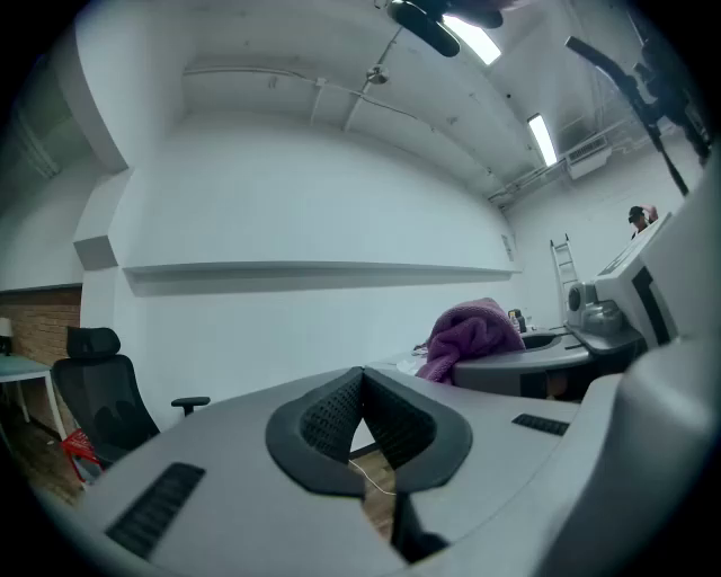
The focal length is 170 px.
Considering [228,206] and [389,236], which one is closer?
[228,206]

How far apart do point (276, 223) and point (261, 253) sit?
0.216 meters

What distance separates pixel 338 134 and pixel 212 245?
1.534 meters

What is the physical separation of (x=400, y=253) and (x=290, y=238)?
0.830 metres

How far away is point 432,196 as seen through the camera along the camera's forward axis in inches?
67.43

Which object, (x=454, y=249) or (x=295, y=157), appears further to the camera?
(x=454, y=249)

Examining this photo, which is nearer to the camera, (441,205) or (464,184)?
(441,205)

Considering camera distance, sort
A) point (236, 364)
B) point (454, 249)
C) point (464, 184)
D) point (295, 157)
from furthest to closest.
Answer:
point (464, 184) > point (454, 249) > point (295, 157) > point (236, 364)

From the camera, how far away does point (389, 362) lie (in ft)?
3.719

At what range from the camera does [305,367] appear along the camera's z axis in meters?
1.011

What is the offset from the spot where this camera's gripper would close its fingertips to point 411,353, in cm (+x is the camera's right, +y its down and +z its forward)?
(40.3, 47.9, 114.5)

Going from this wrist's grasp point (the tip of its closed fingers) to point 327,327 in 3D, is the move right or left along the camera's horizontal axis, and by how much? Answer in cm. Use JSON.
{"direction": "left", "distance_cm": 22.8}

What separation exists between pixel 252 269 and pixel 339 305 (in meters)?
0.632

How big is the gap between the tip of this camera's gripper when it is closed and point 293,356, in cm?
106.4

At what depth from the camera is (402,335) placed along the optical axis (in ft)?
4.442

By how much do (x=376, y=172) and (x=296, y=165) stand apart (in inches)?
28.87

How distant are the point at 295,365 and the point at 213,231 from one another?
38.25 inches

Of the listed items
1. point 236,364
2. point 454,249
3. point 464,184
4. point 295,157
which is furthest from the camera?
point 464,184

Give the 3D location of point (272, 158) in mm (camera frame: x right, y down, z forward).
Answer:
(-671, -980, 1030)

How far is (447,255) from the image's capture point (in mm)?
1590

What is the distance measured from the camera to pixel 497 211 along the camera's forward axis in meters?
2.749

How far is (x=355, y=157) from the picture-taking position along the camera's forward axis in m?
1.362

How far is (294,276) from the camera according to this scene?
1.097 m

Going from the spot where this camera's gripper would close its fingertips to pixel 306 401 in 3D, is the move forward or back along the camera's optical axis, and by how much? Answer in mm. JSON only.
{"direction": "back", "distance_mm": 45}

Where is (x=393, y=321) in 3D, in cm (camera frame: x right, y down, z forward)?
(27.6, 29.0, 134.2)

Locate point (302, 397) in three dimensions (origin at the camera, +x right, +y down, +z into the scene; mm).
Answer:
(-26, 52, 68)

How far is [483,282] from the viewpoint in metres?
2.056
